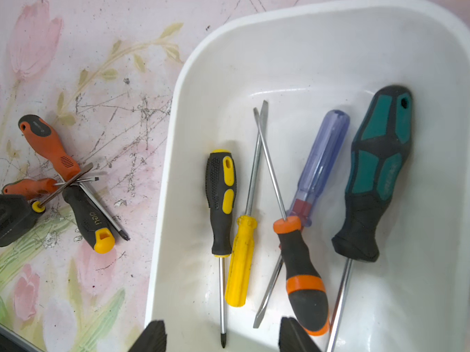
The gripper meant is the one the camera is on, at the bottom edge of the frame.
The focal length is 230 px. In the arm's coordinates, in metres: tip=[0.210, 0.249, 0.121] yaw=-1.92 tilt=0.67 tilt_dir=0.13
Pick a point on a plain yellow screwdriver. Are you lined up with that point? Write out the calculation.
Plain yellow screwdriver: at (241, 263)
Spot straight below the gripper: (266, 279)
Offset right in the picture: about -0.016 m
Offset up in the picture: about 0.013 m
Picture right, in the arm's axes = (cos(yaw), sin(yaw)) = (cos(-1.92), sin(-1.92)) = (-0.342, -0.940)
Picture up, in the arm's axes = (-sin(yaw), cos(yaw)) = (0.940, -0.342)
Move = offset right * picture right + offset up * picture up = -0.016 * (-0.342, -0.940) + 0.013 * (0.940, -0.342) = (0.018, 0.011) m
New position = tip + move = (0.210, 0.249) + (0.018, 0.011) = (0.228, 0.260) m
Length of the move = sqrt(0.018^2 + 0.011^2) = 0.021 m
Lined up (within 0.02 m)? 0.021 >= 0.02, so no
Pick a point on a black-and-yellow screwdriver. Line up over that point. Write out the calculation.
Black-and-yellow screwdriver: at (220, 201)
Spot straight below the gripper: (266, 279)
Offset right in the picture: about -0.031 m
Offset up in the picture: about 0.060 m
Picture right, in the arm's axes = (cos(yaw), sin(yaw)) = (cos(-1.92), sin(-1.92)) = (-0.342, -0.940)
Picture up, in the arm's axes = (-sin(yaw), cos(yaw)) = (0.940, -0.342)
Move = offset right * picture right + offset up * picture up = -0.031 * (-0.342, -0.940) + 0.060 * (0.940, -0.342) = (0.067, 0.009) m
New position = tip + move = (0.210, 0.249) + (0.067, 0.009) = (0.277, 0.258) m
Length of the move = sqrt(0.067^2 + 0.009^2) = 0.068 m
Already lined up (within 0.02 m)? 0.068 >= 0.02, so no
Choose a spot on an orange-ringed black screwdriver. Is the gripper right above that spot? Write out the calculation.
Orange-ringed black screwdriver: at (302, 272)
Spot straight below the gripper: (266, 279)
Offset right in the picture: about 0.030 m
Offset up in the picture: about 0.011 m
Picture right, in the arm's axes = (cos(yaw), sin(yaw)) = (cos(-1.92), sin(-1.92)) = (-0.342, -0.940)
Picture up, in the arm's axes = (-sin(yaw), cos(yaw)) = (0.940, -0.342)
Move = offset right * picture right + offset up * picture up = 0.030 * (-0.342, -0.940) + 0.011 * (0.940, -0.342) = (0.000, -0.032) m
New position = tip + move = (0.210, 0.249) + (0.000, -0.032) = (0.210, 0.217) m
Length of the move = sqrt(0.000^2 + (-0.032)^2) = 0.032 m
Lined up (within 0.02 m)? 0.032 >= 0.02, so no
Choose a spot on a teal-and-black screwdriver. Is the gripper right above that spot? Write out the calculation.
Teal-and-black screwdriver: at (373, 169)
Spot straight below the gripper: (266, 279)
Offset right in the picture: about 0.075 m
Offset up in the picture: about 0.074 m
Picture right, in the arm's axes = (cos(yaw), sin(yaw)) = (cos(-1.92), sin(-1.92)) = (-0.342, -0.940)
Picture up, in the arm's axes = (-sin(yaw), cos(yaw)) = (0.940, -0.342)
Move = offset right * picture right + offset up * picture up = 0.075 * (-0.342, -0.940) + 0.074 * (0.940, -0.342) = (0.044, -0.096) m
New position = tip + move = (0.210, 0.249) + (0.044, -0.096) = (0.254, 0.153) m
Length of the move = sqrt(0.044^2 + (-0.096)^2) = 0.106 m
Lined up (within 0.02 m)? 0.106 >= 0.02, so no
